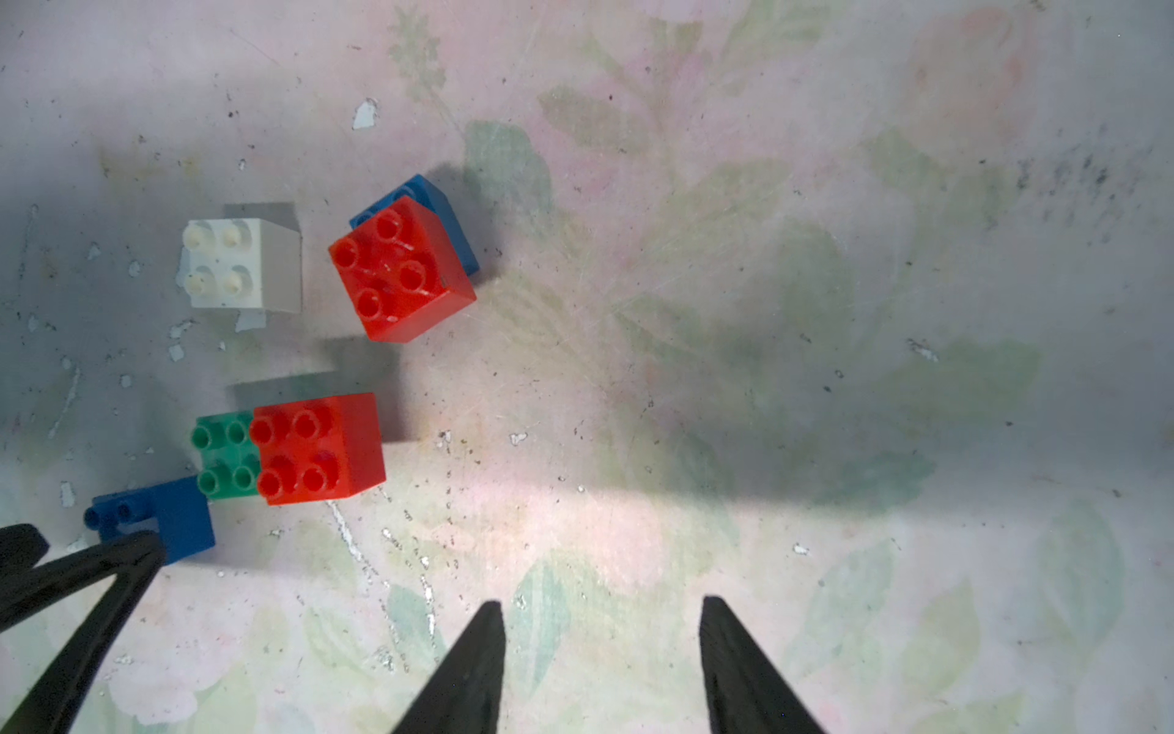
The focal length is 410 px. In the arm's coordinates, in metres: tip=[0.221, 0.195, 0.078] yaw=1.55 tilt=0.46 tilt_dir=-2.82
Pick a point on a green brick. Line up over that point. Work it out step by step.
Green brick: at (225, 455)
Spot straight below the gripper: (620, 510)
Offset right in the image ≈ -0.154 m
Offset up in the image ≈ 0.018 m
Image right, in the arm's axes = (cos(yaw), sin(yaw)) = (cos(1.55), sin(1.55)) = (0.021, 1.000)
Image up, in the arm's axes = (-sin(yaw), cos(yaw)) = (-1.000, 0.021)
Move = offset right * image right + offset up * image up = -0.154 * (0.021, 1.000) + 0.018 * (-1.000, 0.021) = (-0.021, -0.154) m
New position = tip + move = (0.221, 0.195) + (-0.021, -0.154) = (0.200, 0.041) m
Length of the move = sqrt((-0.021)^2 + (-0.154)^2) = 0.155 m
Lined up to begin with (within 0.02 m)? 0.155 >= 0.02, so no
